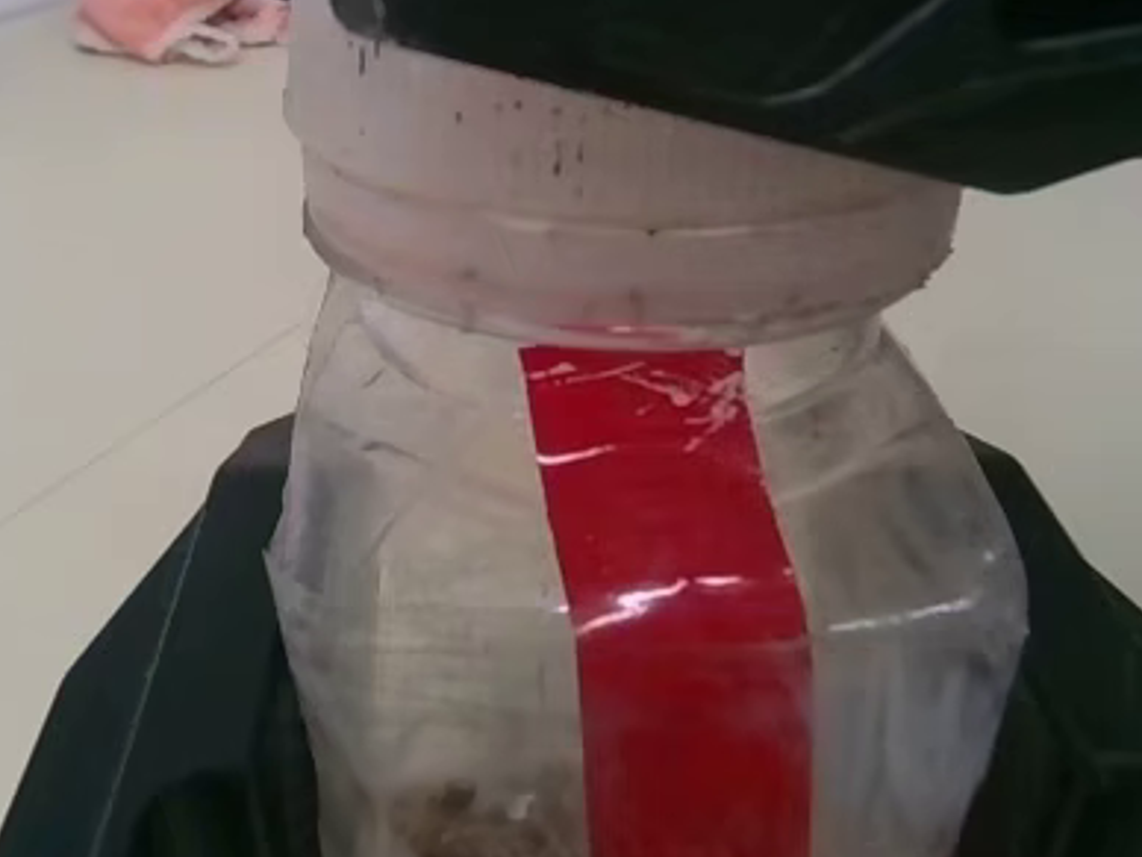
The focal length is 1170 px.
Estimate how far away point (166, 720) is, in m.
0.061
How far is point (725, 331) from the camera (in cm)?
6.0
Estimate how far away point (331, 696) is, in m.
0.061
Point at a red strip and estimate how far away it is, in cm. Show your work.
Position in the image: (681, 737)
Edge pixels: (584, 698), (809, 672)
Apparent size = sqrt((809 - 584)^2 + (698 - 672)^2) = 226 px
Real size: about 1.1 cm
Depth = focal length * real size / apparent size = 1170 * 1.1 / 226 = 5.7 cm
